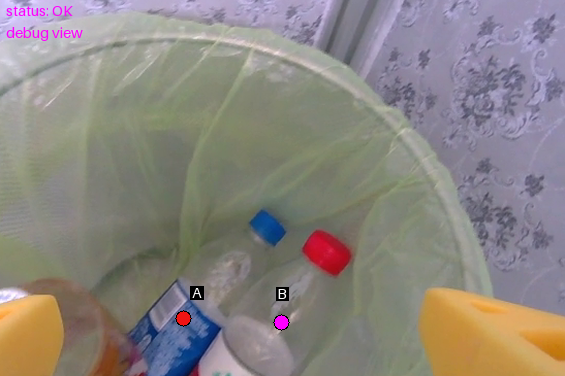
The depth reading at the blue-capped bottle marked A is 0.324 m.
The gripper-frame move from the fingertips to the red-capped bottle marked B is 0.033 m to the right, 0.165 m down and 0.148 m forward.
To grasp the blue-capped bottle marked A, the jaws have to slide left.
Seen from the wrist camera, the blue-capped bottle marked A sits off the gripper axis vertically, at 0.183 m down.
